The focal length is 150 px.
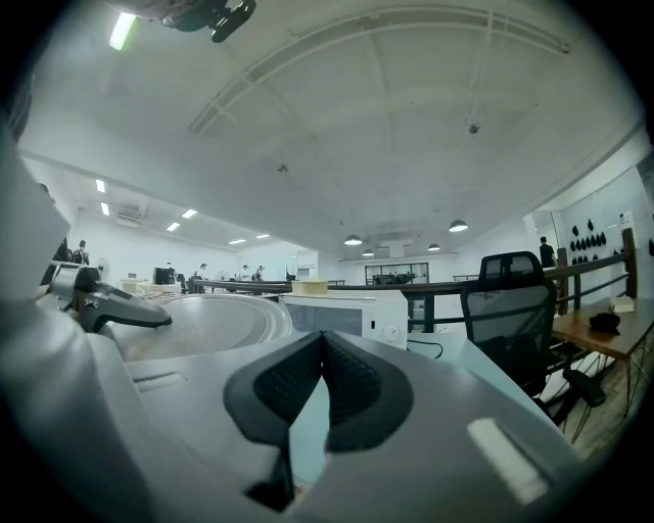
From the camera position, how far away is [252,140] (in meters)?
2.33

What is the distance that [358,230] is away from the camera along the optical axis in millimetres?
5591

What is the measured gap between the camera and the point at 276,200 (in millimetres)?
3632

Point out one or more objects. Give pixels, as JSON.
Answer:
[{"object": "plate", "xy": [221, 323]}]

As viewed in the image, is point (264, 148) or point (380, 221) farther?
point (380, 221)

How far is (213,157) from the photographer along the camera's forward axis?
89.30 inches

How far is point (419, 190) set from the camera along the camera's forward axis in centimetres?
346.2

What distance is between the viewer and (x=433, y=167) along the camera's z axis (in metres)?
2.73

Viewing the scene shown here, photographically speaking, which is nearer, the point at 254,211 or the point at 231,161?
the point at 231,161

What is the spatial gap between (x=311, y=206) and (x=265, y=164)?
1806mm

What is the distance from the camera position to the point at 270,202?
11.655 feet

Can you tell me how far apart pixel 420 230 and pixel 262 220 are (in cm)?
521.0

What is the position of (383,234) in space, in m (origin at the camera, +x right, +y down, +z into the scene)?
(2.274, -0.813, 5.701)

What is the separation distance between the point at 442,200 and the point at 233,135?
5186 mm

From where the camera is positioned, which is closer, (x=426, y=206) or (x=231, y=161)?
(x=231, y=161)

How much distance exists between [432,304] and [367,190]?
11.552ft

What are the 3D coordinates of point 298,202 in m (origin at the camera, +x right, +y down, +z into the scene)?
(-0.694, -1.439, 4.068)

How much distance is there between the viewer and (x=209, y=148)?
214.0cm
